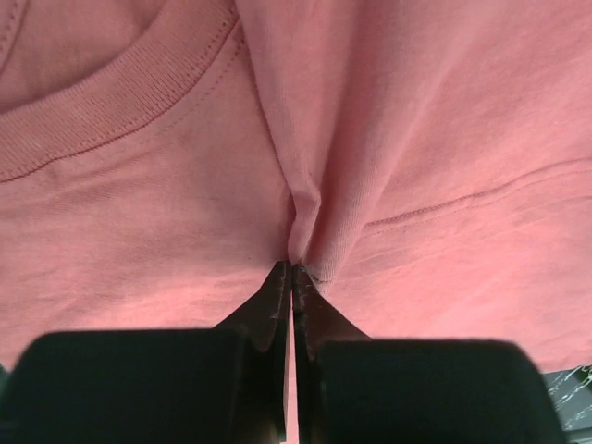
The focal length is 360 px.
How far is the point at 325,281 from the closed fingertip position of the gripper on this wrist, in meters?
0.018

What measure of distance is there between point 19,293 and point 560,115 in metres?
0.215

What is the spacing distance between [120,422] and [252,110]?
0.314ft

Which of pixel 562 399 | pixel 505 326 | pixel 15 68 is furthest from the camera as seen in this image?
pixel 562 399

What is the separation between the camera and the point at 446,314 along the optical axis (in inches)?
8.66

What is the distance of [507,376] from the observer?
0.032m

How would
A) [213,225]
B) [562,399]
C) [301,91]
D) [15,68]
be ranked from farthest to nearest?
[562,399] > [213,225] > [301,91] > [15,68]

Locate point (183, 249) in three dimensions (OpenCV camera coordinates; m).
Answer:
(-0.043, 0.009, 0.135)

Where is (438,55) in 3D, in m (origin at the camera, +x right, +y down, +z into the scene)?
(0.044, -0.053, 0.110)

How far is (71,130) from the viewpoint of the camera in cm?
9.7

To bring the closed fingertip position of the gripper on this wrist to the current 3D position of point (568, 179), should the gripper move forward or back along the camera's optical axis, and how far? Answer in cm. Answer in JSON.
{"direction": "forward", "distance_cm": 2.4}

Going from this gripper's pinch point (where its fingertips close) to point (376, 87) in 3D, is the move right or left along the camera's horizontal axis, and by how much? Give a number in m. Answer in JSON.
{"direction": "right", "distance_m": 0.027}

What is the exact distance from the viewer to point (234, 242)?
140 millimetres

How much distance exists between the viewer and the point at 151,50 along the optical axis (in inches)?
3.60

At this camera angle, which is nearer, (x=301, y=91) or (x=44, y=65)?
(x=44, y=65)

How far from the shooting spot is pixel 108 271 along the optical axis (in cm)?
13.1

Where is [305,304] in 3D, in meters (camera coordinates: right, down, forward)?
(0.002, 0.021, 0.097)

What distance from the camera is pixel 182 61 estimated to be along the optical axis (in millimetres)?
95

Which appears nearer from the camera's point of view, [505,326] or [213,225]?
[213,225]

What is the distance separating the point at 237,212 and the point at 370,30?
0.239 feet

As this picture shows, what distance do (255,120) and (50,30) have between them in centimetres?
5.5

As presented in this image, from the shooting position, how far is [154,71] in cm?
9.4

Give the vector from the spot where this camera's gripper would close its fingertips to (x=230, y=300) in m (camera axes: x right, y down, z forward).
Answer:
(-0.028, 0.014, 0.010)

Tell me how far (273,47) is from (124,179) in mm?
61

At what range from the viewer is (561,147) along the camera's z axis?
15.7 cm

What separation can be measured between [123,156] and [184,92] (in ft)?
0.091

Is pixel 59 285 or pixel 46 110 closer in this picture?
pixel 46 110
